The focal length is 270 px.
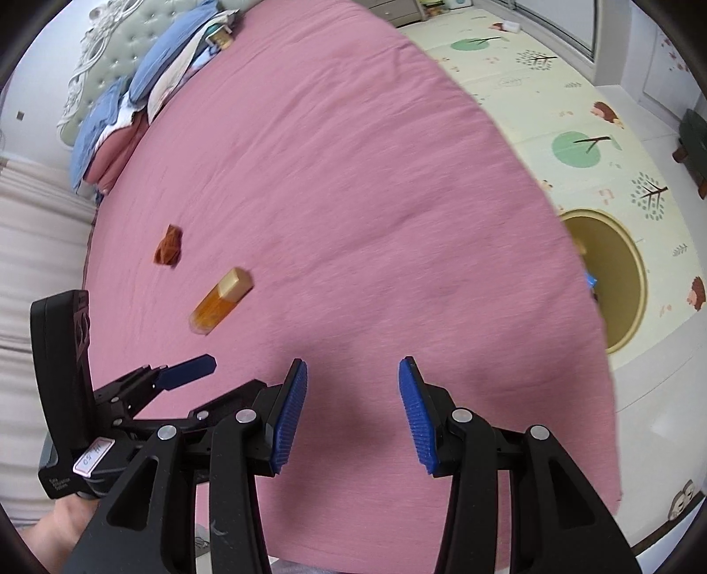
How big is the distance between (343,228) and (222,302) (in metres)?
0.182

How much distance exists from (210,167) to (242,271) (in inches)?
11.23

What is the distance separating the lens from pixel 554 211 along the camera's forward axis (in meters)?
0.201

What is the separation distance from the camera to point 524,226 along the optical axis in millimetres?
207

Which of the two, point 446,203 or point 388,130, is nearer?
point 446,203

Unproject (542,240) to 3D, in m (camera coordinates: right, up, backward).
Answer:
(0.173, 0.051, -0.198)

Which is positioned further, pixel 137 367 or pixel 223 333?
pixel 137 367

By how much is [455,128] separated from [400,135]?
0.065m

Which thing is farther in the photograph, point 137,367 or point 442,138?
point 137,367

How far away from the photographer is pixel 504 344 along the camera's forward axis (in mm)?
197

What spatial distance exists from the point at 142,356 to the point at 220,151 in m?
0.467

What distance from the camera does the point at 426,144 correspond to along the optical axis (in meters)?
0.257

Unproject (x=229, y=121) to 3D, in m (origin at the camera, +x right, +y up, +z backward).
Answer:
(-0.260, 0.373, -0.446)

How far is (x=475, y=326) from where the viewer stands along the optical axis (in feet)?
0.691

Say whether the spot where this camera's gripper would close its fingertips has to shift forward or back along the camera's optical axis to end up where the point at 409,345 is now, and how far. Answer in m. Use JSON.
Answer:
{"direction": "forward", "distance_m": 0.103}

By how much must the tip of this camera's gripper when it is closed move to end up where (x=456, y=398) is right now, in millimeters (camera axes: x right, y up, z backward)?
(87, -49, -76)

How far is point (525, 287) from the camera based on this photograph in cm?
19.8

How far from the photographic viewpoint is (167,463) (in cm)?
5.3

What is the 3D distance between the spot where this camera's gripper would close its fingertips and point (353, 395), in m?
0.128

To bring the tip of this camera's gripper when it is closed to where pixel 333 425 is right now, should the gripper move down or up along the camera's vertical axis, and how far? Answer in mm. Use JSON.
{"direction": "down", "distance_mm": 91}

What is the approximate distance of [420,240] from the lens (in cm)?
24.3

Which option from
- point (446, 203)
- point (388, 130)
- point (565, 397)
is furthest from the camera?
point (388, 130)

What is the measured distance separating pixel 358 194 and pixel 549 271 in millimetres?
208

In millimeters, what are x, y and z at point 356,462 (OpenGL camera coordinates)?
(4, -162, -229)

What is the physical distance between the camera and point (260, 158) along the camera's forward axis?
36.5 centimetres

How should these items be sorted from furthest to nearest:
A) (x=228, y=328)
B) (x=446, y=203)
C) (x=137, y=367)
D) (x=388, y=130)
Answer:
(x=137, y=367), (x=228, y=328), (x=388, y=130), (x=446, y=203)

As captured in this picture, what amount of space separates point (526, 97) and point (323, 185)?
99.5cm
